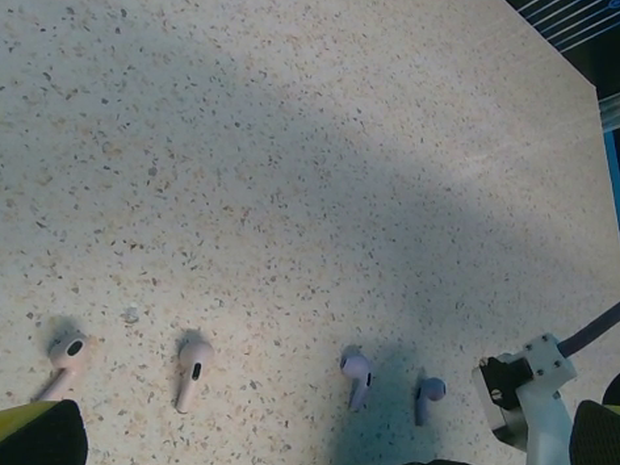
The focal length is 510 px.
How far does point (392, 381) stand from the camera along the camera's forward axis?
1.073 ft

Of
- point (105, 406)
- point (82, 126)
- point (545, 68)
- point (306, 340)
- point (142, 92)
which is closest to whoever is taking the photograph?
point (105, 406)

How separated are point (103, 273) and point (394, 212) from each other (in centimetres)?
21.1

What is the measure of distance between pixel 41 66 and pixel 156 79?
0.180ft

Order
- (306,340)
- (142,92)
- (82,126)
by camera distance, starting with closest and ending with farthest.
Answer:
(82,126) < (142,92) < (306,340)

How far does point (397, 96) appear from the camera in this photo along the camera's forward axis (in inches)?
15.93

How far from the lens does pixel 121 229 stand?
235mm

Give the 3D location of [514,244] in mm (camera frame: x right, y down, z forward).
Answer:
(192, 12, 476)

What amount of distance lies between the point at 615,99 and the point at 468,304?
552 mm

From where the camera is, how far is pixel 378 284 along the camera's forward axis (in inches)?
13.39

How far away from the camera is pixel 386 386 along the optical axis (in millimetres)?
322

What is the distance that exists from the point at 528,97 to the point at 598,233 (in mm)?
195

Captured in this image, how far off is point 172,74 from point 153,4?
3.9cm

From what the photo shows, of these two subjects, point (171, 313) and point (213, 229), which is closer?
point (171, 313)

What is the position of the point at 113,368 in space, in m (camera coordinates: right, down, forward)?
(-0.084, 0.058, 0.219)

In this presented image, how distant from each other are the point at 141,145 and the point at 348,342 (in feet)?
0.535

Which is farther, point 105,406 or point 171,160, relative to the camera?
point 171,160

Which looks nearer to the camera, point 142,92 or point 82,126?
point 82,126

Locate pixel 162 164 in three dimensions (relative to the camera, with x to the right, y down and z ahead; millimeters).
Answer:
(-73, -34, 257)

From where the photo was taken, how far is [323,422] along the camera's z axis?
0.933 ft

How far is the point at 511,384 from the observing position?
9.71 inches

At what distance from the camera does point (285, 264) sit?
0.293 m

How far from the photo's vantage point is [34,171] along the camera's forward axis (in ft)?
0.712
